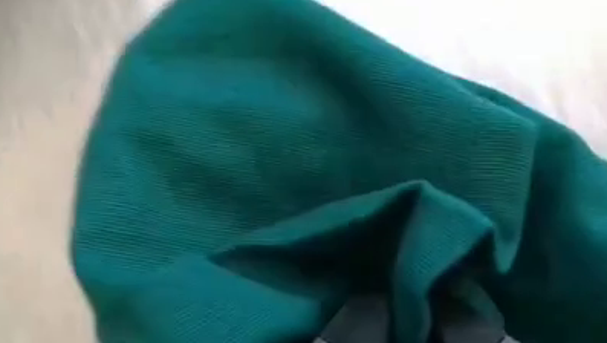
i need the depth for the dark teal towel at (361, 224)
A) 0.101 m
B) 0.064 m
A) 0.101 m
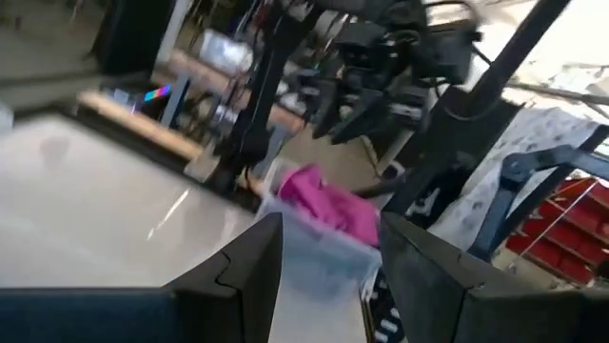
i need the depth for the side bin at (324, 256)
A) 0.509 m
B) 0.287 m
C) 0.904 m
A) 0.509 m
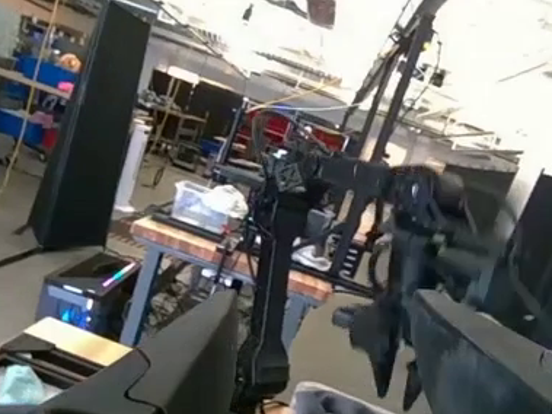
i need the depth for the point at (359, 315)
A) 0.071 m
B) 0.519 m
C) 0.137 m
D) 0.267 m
B) 0.519 m
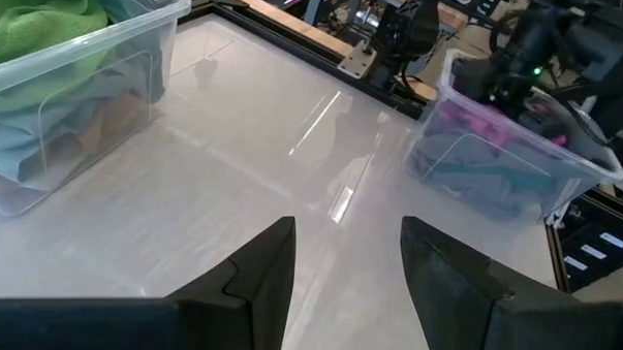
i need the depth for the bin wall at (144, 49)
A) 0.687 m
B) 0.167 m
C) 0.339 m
C) 0.339 m
